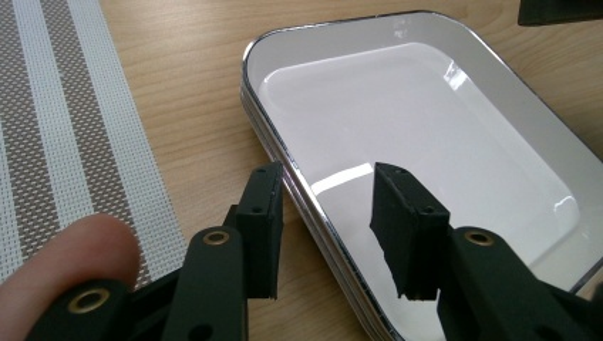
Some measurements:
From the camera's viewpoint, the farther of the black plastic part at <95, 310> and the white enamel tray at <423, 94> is the white enamel tray.
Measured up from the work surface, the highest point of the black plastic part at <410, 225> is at 0.056 m.
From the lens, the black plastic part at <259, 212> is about 0.086 m away.
